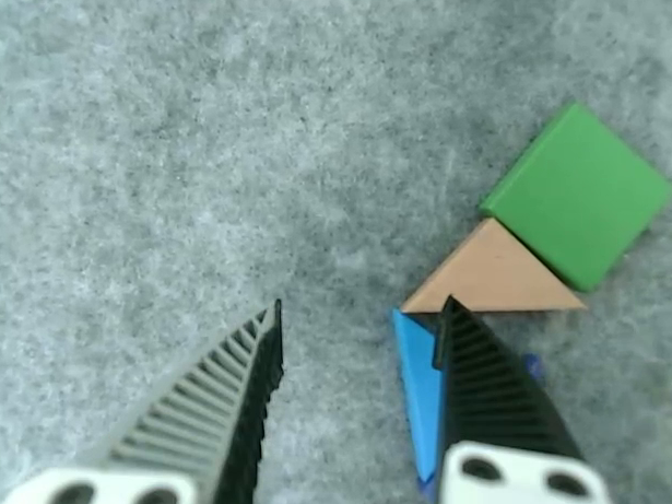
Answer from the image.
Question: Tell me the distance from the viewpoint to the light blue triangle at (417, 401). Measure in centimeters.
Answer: About 13.2 cm.

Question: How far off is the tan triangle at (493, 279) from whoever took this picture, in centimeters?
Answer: About 12.7 cm.

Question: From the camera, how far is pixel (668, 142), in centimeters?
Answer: About 13.2 cm.

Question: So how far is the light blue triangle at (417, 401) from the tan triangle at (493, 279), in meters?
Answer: About 0.038 m.

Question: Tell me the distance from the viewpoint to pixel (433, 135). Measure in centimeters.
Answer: About 13.4 cm.

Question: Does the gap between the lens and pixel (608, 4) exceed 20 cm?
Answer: No.

